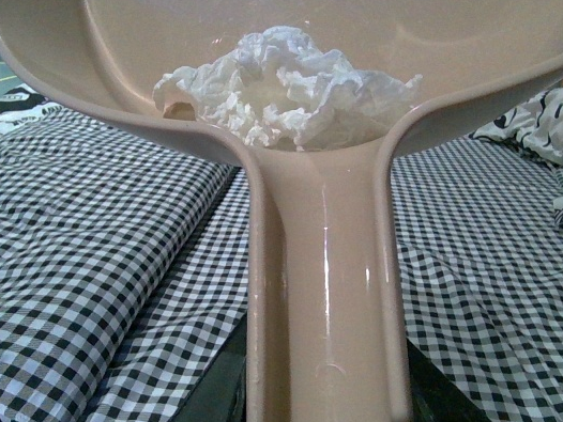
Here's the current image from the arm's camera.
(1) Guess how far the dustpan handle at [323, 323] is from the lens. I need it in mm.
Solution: Roughly 82 millimetres.
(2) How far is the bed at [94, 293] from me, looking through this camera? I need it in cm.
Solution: The camera is 47.1 centimetres from the bed at [94, 293].
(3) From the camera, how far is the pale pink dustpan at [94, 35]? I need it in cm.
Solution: I'd say 18.7 centimetres.
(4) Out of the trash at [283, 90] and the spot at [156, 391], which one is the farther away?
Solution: The farther one is the spot at [156, 391].
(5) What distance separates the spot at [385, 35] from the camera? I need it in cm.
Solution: 17.7 centimetres from the camera.
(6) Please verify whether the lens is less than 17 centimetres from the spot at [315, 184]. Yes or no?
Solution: Yes.
